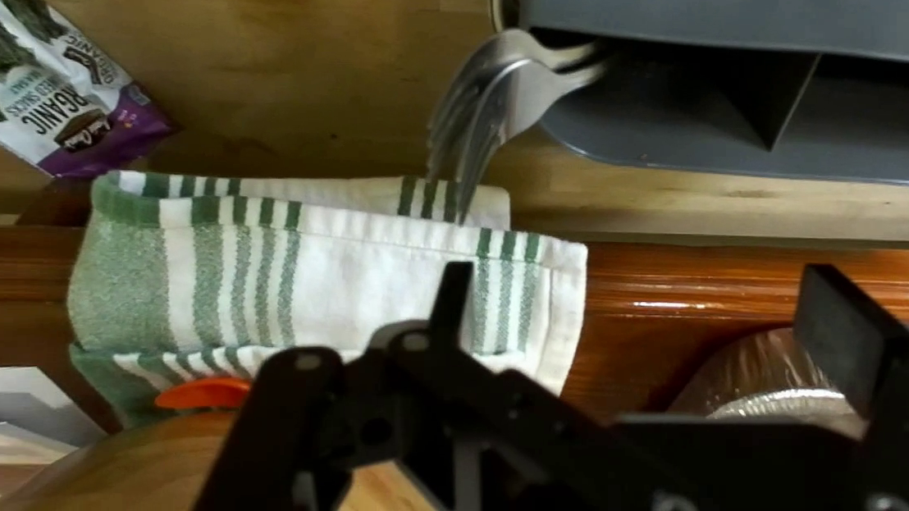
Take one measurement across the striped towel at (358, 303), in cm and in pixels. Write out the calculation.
Physical size ~ 23.6 cm
Edge pixels: (68, 297), (582, 309)
Apparent size = sqrt((582 - 68)**2 + (309 - 297)**2) = 514 px
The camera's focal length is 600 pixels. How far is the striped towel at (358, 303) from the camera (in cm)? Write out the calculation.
Depth = focal length * physical size / apparent size = 600 * 23.6 / 514 = 27.5 cm
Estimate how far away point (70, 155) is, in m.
0.369
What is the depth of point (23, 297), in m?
0.287
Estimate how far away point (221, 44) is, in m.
0.360
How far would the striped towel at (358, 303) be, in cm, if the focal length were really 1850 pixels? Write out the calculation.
Depth = focal length * physical size / apparent size = 1850 * 23.6 / 514 = 84.9 cm
